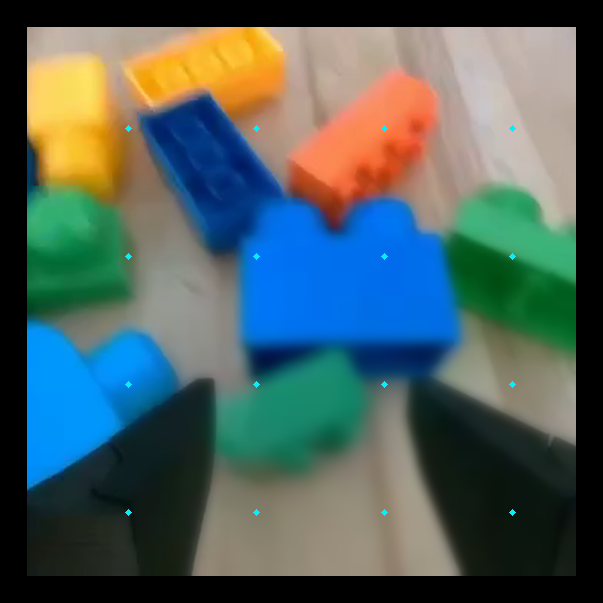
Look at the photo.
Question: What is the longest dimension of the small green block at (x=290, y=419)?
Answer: 5 centimetres

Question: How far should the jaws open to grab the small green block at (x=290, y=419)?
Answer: 3 centimetres

